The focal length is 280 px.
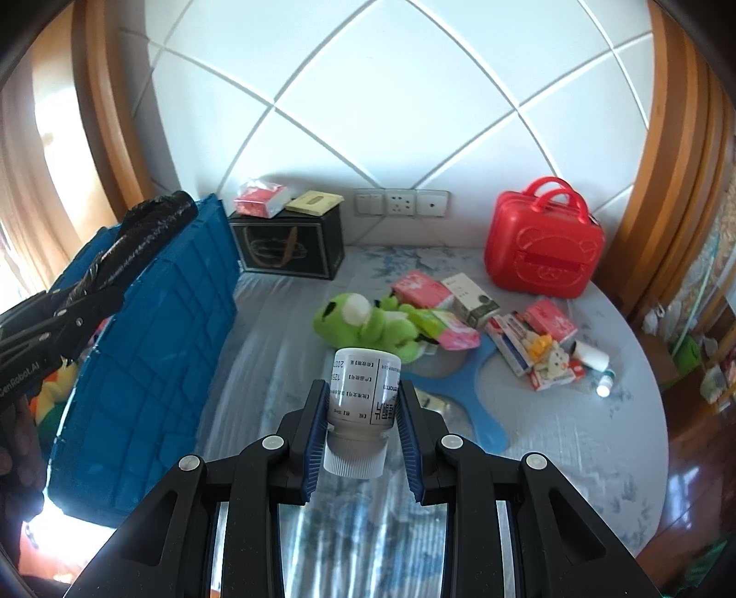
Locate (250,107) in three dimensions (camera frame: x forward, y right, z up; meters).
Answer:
(0.532, -0.284, 0.521)

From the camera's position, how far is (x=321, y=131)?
589mm

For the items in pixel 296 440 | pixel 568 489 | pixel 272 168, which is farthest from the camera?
pixel 272 168

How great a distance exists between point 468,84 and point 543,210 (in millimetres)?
345

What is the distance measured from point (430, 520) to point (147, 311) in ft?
1.692

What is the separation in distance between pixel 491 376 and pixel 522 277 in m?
0.269

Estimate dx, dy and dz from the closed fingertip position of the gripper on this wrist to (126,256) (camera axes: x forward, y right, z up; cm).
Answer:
(0.7, -15.7, 7.5)

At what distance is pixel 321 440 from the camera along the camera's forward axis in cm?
9.5

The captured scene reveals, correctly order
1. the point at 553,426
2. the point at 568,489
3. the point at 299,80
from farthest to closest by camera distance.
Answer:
the point at 299,80 > the point at 553,426 > the point at 568,489

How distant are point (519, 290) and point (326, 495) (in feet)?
2.082

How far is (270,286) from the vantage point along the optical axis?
0.722 metres

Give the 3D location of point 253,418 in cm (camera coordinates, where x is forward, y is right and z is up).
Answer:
(47.7, -20.4, -19.6)

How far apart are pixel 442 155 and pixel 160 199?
659mm

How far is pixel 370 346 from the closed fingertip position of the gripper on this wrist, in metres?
0.372

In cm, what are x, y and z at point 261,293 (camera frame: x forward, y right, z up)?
(70.6, -26.5, 5.3)

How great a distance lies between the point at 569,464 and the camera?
0.364 m

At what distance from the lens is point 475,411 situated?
0.461m

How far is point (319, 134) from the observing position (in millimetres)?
595

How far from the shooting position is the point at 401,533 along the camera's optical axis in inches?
13.24

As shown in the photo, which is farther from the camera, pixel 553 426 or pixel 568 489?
pixel 553 426

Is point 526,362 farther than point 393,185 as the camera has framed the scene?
No

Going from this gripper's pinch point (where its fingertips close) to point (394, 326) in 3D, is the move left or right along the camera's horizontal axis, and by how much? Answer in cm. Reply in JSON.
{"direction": "right", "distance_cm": 5.2}

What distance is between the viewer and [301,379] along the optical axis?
1.744 feet

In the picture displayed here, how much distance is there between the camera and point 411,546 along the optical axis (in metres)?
0.319

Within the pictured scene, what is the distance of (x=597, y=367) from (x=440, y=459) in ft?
2.138

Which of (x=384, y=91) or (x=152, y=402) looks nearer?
(x=152, y=402)

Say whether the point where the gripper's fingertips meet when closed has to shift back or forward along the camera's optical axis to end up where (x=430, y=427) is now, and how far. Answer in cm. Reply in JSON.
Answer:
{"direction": "back", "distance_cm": 4.1}
